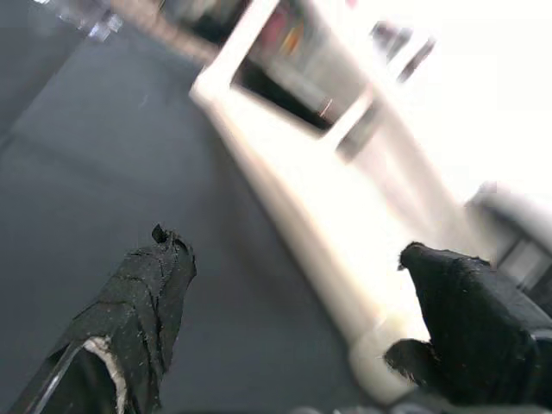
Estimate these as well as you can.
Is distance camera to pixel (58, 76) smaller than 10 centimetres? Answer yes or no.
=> No.
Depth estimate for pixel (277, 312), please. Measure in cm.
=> 27 centimetres.
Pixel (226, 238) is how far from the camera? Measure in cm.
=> 30 centimetres.
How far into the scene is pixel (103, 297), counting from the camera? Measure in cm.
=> 7 centimetres.
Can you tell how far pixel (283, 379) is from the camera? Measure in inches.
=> 9 inches.
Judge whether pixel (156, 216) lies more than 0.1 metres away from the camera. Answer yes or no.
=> Yes.
